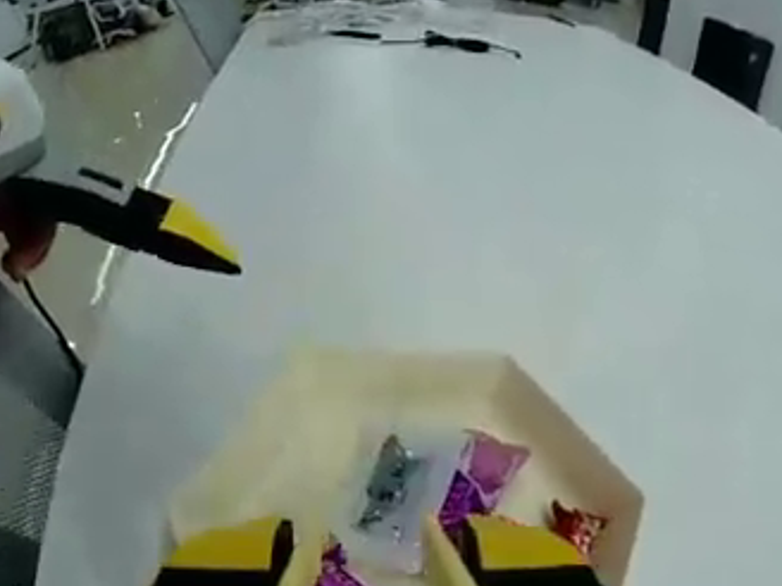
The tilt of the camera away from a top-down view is 49 degrees.
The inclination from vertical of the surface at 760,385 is 90 degrees.
